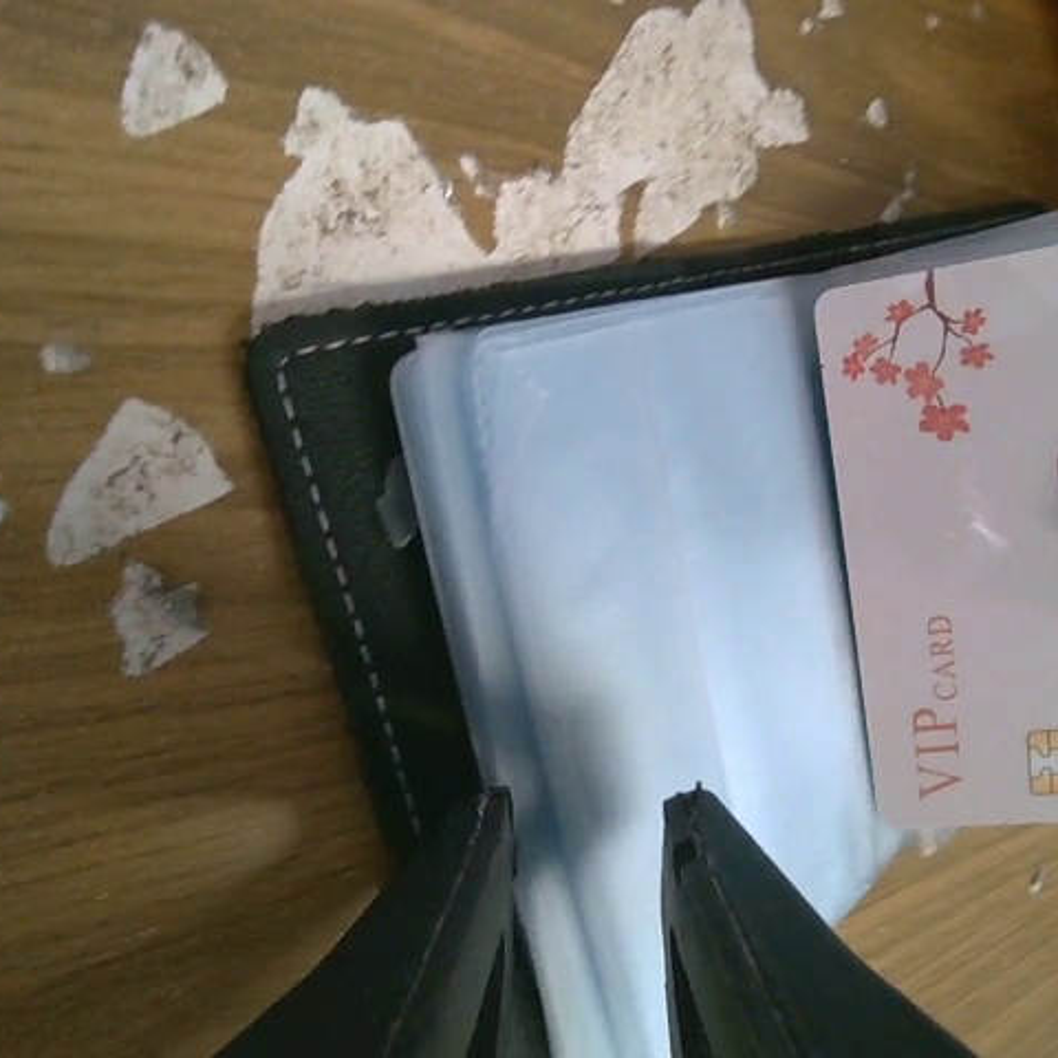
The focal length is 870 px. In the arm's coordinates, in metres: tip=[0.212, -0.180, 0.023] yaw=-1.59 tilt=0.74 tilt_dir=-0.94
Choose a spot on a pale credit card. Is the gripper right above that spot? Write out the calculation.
Pale credit card: pixel (1041, 688)
Spot straight below the gripper: (564, 836)
Offset right in the image ~ 0.072 m
Offset up in the image ~ 0.010 m
Image right, in the arm's axes = (cos(yaw), sin(yaw)) = (cos(-1.59), sin(-1.59)) = (-0.019, -1.000)
Image up, in the arm's axes = (-sin(yaw), cos(yaw)) = (1.000, -0.019)
Move = offset right * image right + offset up * image up = 0.072 * (-0.019, -1.000) + 0.010 * (1.000, -0.019) = (0.009, -0.072) m
New position = tip + move = (0.212, -0.180) + (0.009, -0.072) = (0.221, -0.252) m
Length of the move = sqrt(0.009**2 + (-0.072)**2) = 0.073 m
Lined up (within 0.02 m)? 0.073 >= 0.02, so no
